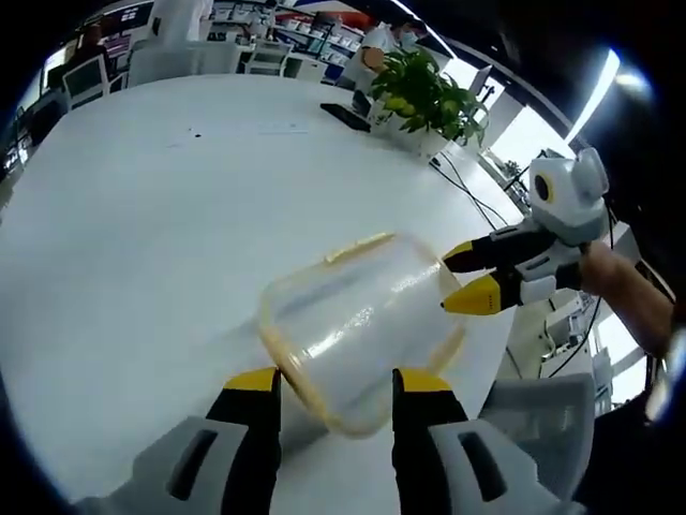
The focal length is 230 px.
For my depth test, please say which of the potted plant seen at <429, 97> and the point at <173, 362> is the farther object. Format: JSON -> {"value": "potted plant seen at <429, 97>"}
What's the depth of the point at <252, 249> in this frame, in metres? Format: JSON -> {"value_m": 0.217}
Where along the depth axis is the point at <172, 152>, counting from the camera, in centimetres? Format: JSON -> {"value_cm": 23.9}
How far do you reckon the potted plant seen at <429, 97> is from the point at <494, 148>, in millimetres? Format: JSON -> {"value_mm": 5306}
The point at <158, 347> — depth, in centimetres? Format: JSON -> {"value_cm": 12.9}
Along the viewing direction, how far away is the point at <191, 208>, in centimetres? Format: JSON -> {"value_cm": 20.9}
